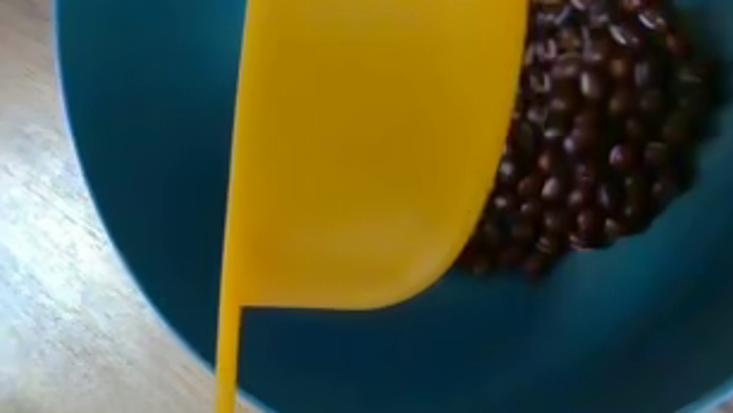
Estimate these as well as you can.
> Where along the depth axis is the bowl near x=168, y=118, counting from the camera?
Depth: 8.1 inches.
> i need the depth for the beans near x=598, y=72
Somewhere near 7.3 inches.
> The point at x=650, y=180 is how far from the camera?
It's roughly 7.3 inches from the lens.
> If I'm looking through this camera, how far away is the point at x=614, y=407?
Approximately 5.8 inches.
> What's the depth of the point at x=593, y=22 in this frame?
Estimated at 7.3 inches.
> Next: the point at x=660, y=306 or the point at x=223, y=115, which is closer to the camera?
Pretty sure it's the point at x=660, y=306.
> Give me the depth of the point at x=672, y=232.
Its depth is about 7.3 inches.
